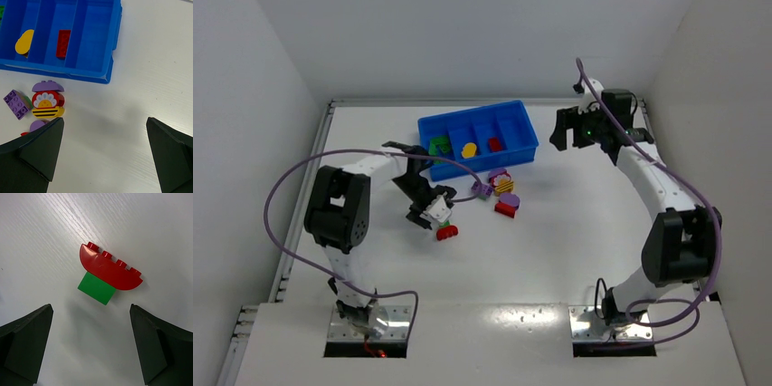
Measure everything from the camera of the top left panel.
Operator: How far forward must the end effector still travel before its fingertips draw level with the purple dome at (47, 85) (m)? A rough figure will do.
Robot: 0.17 m
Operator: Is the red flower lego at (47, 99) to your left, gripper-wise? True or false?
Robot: True
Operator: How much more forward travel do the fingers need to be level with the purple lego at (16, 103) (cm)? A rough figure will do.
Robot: 14 cm
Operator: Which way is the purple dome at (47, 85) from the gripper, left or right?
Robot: Left
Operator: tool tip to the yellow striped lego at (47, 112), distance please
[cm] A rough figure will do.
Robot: 23 cm
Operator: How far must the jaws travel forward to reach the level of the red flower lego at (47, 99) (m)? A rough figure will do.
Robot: 0.14 m
